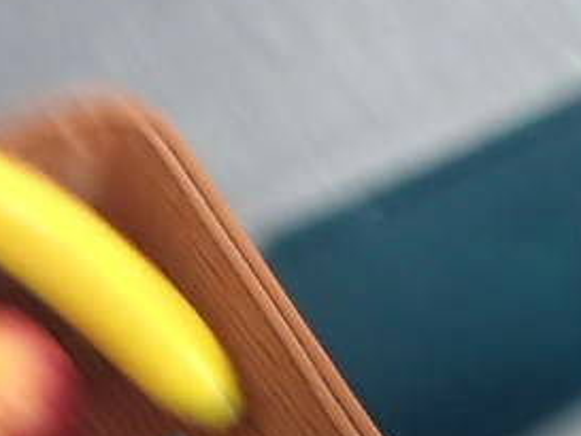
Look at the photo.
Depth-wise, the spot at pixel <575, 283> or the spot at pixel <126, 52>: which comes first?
the spot at pixel <575, 283>

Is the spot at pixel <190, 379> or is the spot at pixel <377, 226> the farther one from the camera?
the spot at pixel <377, 226>

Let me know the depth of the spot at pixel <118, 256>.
43.1 cm

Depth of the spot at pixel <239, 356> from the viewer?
42.8 cm

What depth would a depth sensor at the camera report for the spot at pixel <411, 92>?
56.3 cm

